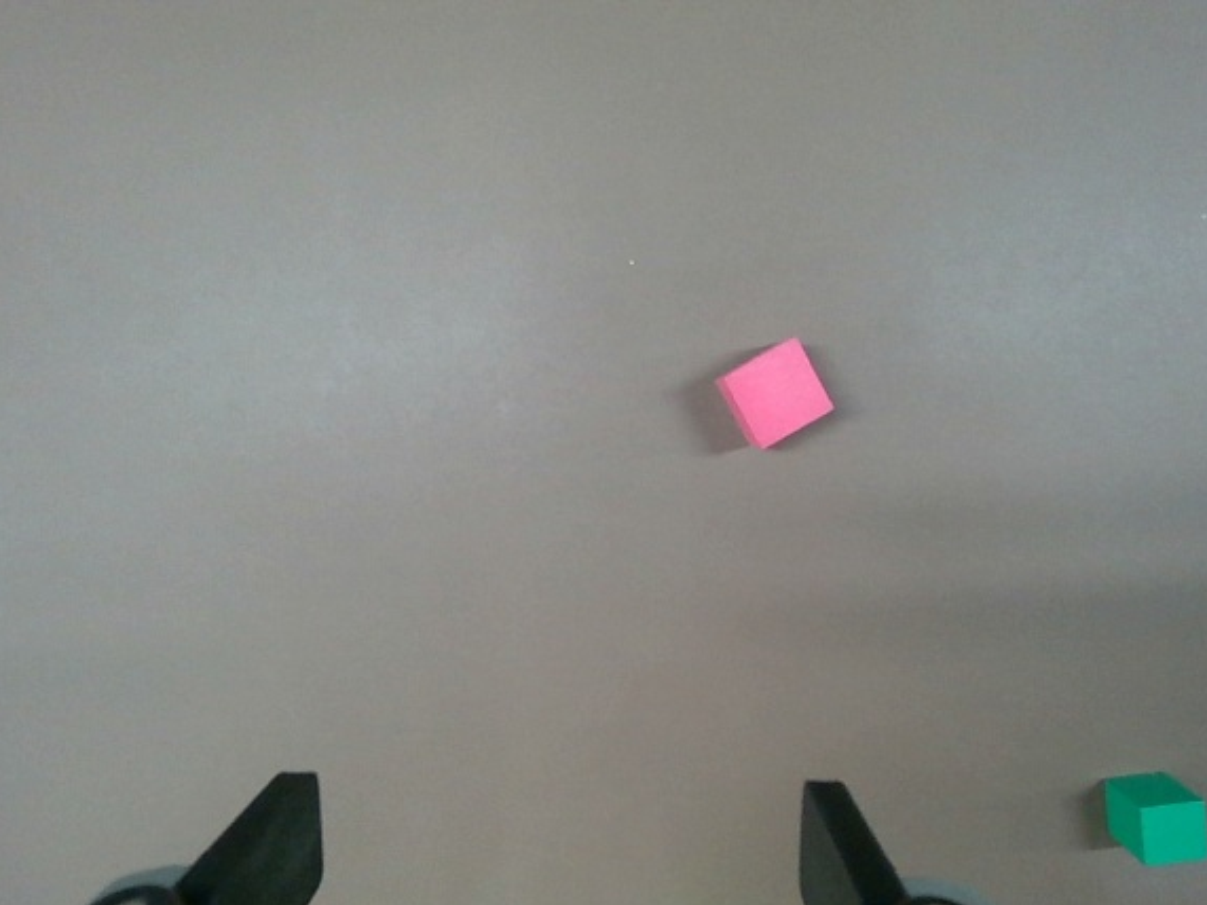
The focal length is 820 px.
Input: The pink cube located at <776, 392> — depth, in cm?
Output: 58.6 centimeters
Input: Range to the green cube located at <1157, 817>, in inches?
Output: 24.9 inches
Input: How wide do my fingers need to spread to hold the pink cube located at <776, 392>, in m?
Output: 0.069 meters
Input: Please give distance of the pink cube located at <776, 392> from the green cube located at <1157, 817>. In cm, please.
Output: 44.9 centimeters
